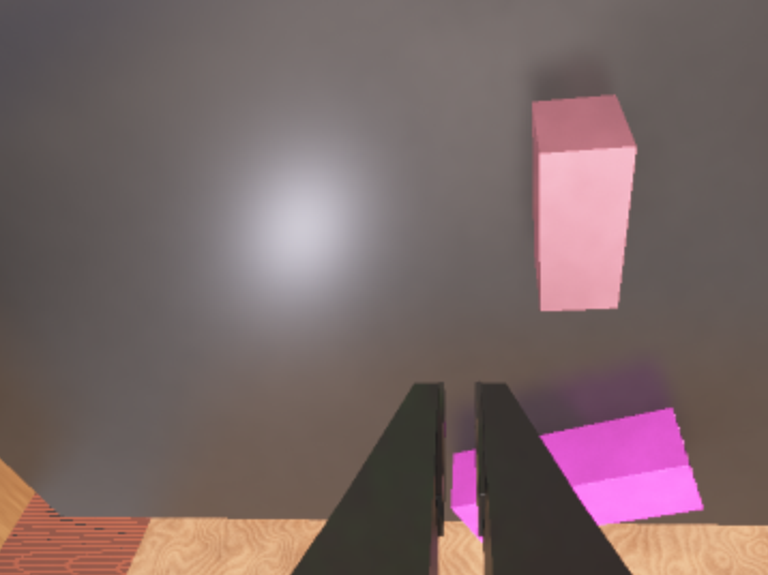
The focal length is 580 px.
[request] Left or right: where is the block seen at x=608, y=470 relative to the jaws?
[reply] Pretty sure it's right.
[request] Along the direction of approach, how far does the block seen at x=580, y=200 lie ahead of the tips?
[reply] 4.7 inches ahead.
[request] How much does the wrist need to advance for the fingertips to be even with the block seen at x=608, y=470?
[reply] Roughly 5.0 inches.
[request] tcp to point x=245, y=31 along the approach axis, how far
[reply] 6.7 inches in the pointing direction.
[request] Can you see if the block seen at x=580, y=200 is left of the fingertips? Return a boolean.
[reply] false
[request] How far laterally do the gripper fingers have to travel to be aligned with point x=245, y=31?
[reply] 3.6 inches to the left, roughly.
